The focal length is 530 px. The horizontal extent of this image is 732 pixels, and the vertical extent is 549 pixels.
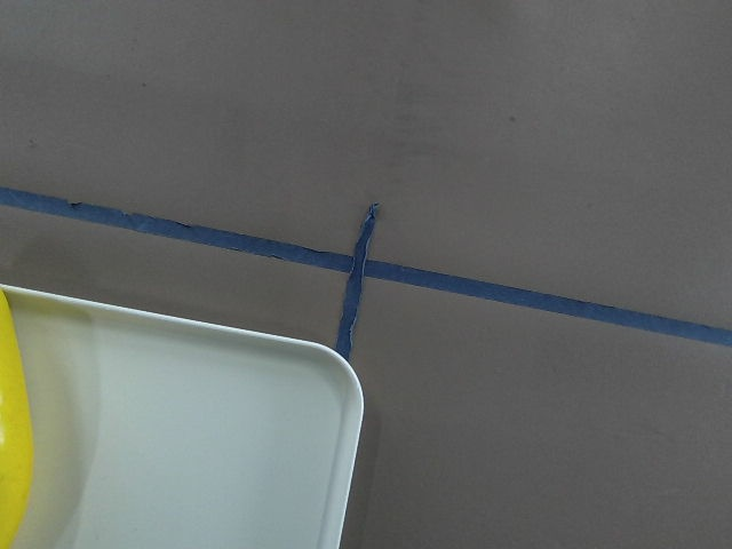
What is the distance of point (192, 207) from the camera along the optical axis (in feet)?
1.012

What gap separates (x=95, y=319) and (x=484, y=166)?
24.2 centimetres

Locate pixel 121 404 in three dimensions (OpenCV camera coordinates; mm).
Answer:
(-133, 69, 288)

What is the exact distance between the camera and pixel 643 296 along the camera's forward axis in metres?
0.327

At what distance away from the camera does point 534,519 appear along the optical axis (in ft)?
0.997

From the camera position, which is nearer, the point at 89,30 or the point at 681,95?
the point at 89,30

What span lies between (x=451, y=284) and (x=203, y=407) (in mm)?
158

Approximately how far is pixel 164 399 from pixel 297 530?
0.333ft

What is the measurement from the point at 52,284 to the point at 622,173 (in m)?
0.347

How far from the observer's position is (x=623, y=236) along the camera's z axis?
0.331 metres

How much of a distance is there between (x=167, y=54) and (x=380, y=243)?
0.561ft

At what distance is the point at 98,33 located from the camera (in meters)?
0.317

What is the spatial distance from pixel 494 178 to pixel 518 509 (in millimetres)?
195

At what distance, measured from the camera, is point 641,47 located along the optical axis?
35.0 cm

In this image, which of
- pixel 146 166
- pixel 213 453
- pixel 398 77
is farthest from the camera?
pixel 398 77

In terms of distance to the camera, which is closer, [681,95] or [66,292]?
[66,292]

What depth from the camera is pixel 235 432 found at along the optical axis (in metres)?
0.292

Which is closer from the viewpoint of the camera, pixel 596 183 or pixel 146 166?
pixel 146 166

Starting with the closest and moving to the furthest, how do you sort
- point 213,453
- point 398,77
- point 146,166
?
point 213,453 → point 146,166 → point 398,77

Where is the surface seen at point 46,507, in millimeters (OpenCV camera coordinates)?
(-168, 121, 277)

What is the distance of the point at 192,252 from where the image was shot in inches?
12.01

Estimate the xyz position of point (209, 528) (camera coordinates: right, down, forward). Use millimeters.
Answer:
(-84, 134, 284)

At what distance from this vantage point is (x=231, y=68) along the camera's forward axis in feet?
1.056
